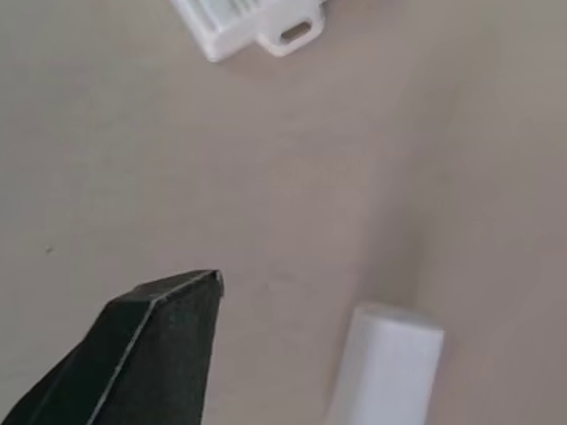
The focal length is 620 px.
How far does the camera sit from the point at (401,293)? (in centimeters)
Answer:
22.0 cm
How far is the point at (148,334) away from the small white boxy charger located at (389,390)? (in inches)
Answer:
5.1 in
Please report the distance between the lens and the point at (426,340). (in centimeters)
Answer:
19.0 cm
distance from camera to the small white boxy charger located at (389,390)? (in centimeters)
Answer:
18.8 cm
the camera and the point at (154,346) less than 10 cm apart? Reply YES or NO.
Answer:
YES
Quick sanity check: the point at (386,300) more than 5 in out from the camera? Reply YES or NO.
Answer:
YES
